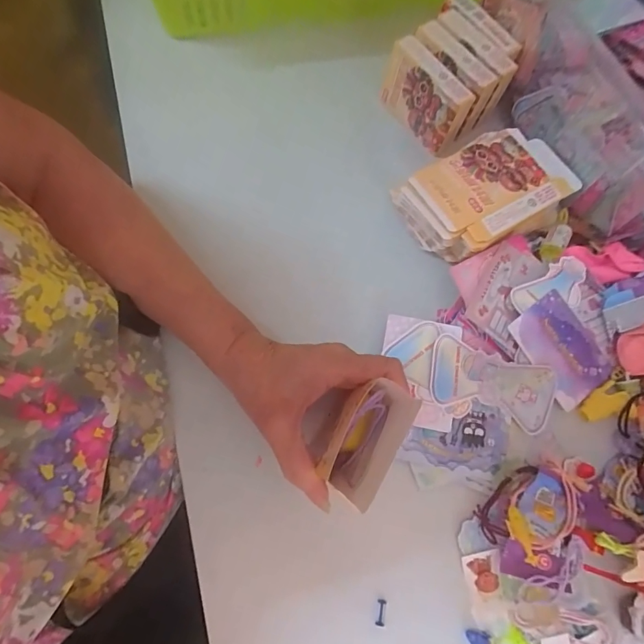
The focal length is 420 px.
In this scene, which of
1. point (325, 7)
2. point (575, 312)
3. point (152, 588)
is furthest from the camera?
point (325, 7)

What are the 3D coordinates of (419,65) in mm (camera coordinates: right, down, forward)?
(84, -223, 361)

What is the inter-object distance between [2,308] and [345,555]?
10.34 inches

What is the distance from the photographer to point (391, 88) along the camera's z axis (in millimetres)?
407

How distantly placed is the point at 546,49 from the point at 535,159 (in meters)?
0.112

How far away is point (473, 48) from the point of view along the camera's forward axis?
37.0cm

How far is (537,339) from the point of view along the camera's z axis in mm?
346

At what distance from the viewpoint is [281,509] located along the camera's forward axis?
0.311 meters

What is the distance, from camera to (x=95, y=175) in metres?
0.296

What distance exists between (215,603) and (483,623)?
188 mm

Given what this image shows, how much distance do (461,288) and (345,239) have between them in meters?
0.161

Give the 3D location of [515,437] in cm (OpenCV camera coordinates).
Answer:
(15.3, 9.1, 32.8)

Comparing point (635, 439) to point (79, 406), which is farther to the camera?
point (635, 439)

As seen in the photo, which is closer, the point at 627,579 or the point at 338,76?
the point at 627,579

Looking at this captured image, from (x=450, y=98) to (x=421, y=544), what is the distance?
362 mm

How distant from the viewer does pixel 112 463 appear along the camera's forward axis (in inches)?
10.72

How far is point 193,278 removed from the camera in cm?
30.9

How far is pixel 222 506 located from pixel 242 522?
0.019 m

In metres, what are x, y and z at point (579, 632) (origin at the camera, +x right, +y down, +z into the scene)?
(0.181, 0.218, 0.293)

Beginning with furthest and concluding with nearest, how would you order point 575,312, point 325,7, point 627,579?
point 325,7, point 575,312, point 627,579

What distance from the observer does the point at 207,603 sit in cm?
28.8

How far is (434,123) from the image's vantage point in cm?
38.7

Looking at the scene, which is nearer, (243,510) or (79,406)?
(79,406)
